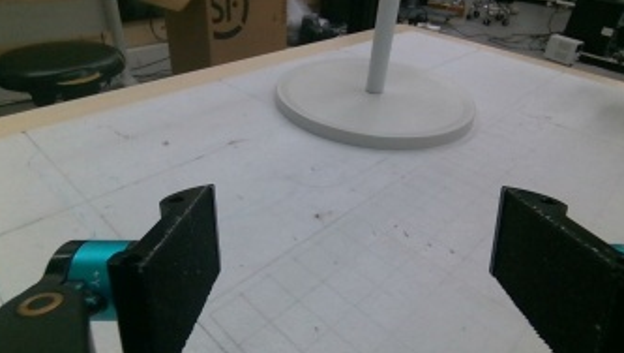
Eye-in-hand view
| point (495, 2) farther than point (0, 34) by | 2.6 m. |
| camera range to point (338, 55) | 0.6 m. |
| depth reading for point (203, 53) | 1.8 m. |
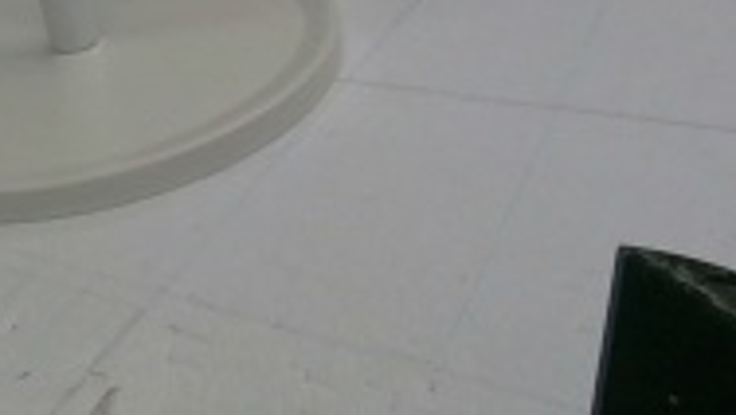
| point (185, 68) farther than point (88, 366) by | 0.1 m. |
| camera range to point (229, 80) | 0.3 m. |
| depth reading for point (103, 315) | 0.2 m. |
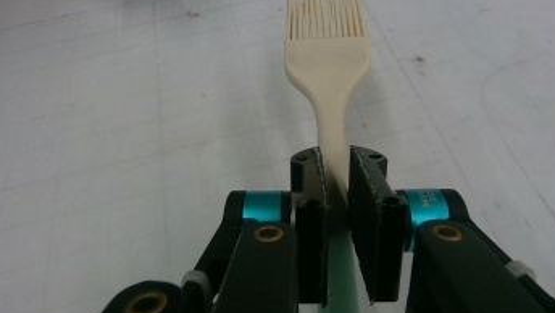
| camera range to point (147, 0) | 0.2 m. |
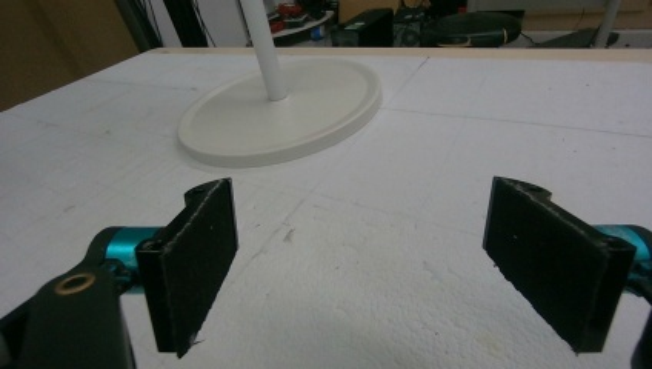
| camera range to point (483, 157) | 0.2 m. |
